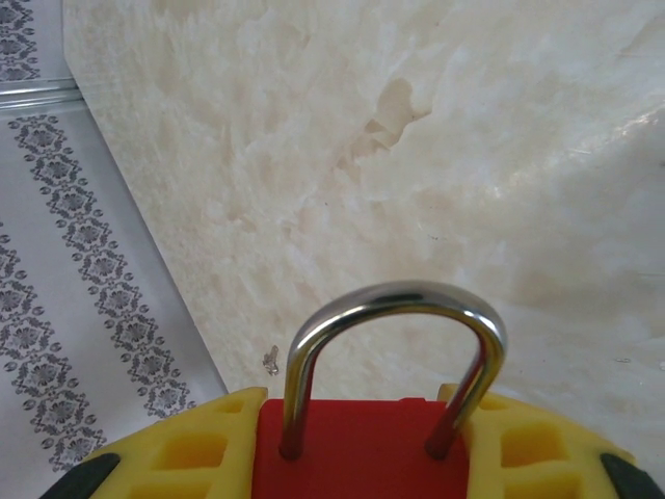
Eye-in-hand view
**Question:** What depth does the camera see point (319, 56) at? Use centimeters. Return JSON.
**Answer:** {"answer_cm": 24.3}

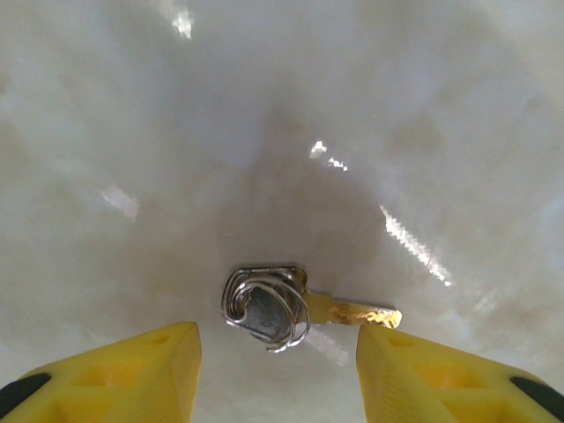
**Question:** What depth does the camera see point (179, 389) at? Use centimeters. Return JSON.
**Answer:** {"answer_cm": 7.7}

